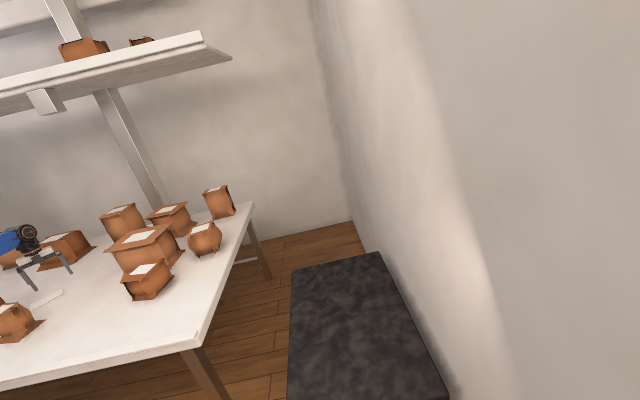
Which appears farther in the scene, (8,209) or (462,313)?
(8,209)

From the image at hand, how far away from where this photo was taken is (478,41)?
1.131ft

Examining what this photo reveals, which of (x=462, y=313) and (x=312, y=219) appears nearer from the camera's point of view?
(x=462, y=313)

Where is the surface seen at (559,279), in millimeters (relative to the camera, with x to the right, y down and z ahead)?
(273, 91, 304)

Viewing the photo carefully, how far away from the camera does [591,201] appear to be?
0.25 m

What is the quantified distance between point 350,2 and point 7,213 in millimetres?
2969

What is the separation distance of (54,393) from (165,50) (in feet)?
7.17

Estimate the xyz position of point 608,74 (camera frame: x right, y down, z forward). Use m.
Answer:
(0.227, -0.099, 0.210)

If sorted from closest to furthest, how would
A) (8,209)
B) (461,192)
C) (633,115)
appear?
(633,115) < (461,192) < (8,209)

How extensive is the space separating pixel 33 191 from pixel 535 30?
12.062ft

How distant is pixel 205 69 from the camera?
7.294 feet

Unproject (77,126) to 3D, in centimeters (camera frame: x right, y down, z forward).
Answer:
(-211.4, -64.1, 232.0)

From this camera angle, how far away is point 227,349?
66.47 inches

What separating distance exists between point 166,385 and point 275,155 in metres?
1.86

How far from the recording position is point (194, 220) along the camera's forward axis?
1.91 meters

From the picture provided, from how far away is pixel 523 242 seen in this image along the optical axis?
1.141 feet

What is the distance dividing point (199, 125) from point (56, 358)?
189.7 cm

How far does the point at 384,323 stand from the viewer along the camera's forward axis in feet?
3.13

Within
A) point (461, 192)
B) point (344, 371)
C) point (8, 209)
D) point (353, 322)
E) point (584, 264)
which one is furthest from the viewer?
point (8, 209)

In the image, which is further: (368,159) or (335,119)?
(335,119)

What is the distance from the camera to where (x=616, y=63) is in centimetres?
20.3

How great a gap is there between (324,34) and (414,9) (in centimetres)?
144.5

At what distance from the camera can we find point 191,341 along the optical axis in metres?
0.91
